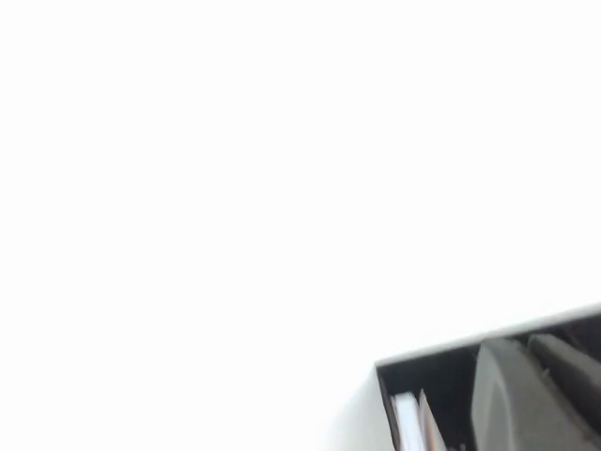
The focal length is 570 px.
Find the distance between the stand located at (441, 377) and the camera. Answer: 51.4 cm.
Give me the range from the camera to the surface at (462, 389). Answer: 50.8 cm.
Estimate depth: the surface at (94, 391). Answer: 53.0 cm.
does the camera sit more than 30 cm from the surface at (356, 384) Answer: Yes.
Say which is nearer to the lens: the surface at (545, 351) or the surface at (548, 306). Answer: The surface at (545, 351).
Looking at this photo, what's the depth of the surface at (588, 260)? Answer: 49.3 cm.
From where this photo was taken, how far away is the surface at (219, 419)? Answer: 53.3 cm.
